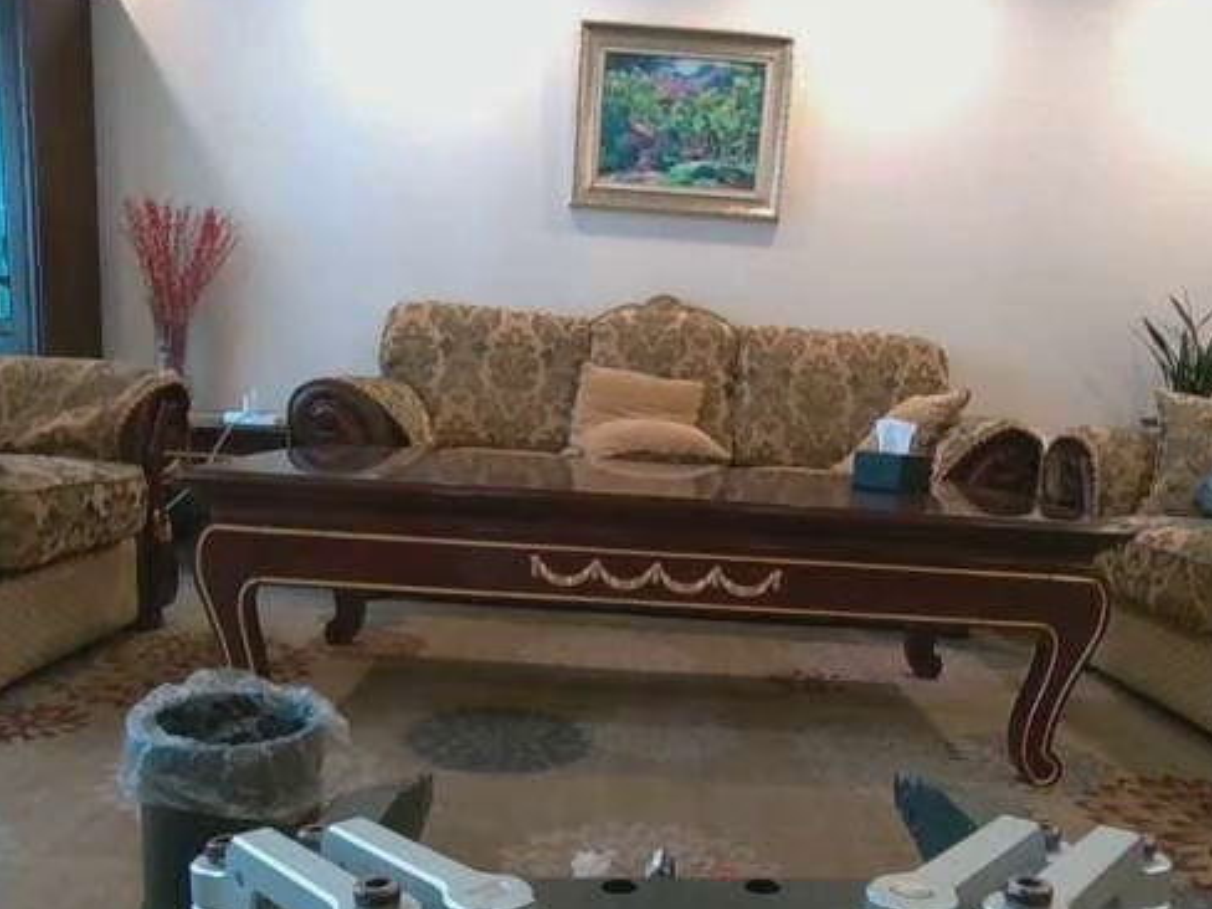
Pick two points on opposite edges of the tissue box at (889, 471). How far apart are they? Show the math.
Actual size ≈ 17.3 cm
Edge pixels: (852, 469), (929, 475)
Apparent size = √((929 - 852)² + (475 - 469)²) = 77 px
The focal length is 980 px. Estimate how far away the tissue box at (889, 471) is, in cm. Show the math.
Distance = focal length · actual size / apparent size = 980 · 17.3 / 77 = 220.2 cm
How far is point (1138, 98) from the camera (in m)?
3.63
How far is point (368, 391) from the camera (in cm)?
296.6
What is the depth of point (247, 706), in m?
1.32
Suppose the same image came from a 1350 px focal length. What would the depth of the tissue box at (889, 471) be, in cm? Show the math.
Distance = focal length · actual size / apparent size = 1350 · 17.3 / 77 = 303.3 cm
